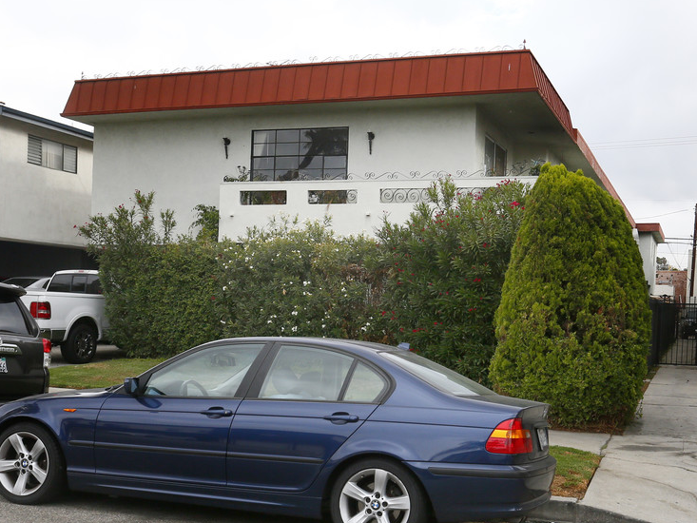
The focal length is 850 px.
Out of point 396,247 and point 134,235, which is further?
point 134,235

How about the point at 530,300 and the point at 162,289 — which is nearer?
the point at 530,300

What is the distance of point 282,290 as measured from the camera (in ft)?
46.6

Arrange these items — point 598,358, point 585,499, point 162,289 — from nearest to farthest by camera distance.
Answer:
point 585,499 → point 598,358 → point 162,289

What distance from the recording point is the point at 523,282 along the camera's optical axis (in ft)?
33.0

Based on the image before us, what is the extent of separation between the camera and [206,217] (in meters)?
20.0

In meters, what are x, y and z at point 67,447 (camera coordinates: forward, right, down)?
(6.39, -2.07, 1.37)

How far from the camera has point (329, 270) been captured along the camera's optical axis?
14.0m

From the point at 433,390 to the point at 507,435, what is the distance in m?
0.60

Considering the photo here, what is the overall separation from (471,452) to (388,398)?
0.67 metres

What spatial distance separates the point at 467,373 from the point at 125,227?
7.89 meters

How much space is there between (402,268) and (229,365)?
21.4 feet

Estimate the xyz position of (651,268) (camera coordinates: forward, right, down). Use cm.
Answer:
(4245, 1533, 36)

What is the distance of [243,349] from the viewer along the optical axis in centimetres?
626

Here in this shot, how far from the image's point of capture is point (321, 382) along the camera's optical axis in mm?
5899

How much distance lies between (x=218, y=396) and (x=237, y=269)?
8.87 meters

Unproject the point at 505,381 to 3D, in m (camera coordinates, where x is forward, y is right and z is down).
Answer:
(9.95, 1.84, 1.41)

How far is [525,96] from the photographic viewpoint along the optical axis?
17612 millimetres

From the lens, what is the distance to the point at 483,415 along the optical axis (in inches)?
212

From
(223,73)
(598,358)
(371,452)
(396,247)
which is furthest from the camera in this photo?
(223,73)

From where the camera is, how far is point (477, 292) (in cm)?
1152

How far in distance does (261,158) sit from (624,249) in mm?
11700

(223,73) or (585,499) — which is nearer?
(585,499)
